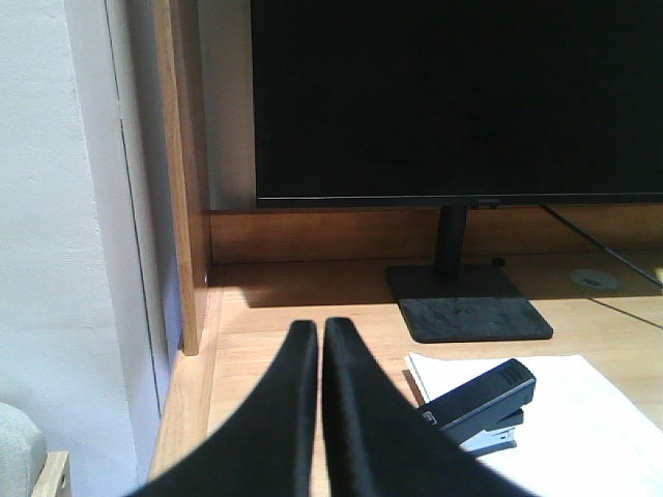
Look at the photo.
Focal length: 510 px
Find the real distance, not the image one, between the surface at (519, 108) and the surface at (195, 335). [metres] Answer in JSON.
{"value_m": 0.429}
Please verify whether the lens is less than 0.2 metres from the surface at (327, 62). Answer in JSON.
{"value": false}
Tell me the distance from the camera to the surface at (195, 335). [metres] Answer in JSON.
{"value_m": 0.547}
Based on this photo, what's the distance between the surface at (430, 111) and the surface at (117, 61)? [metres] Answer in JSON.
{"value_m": 0.335}
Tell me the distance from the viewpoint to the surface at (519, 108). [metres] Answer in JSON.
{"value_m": 0.558}
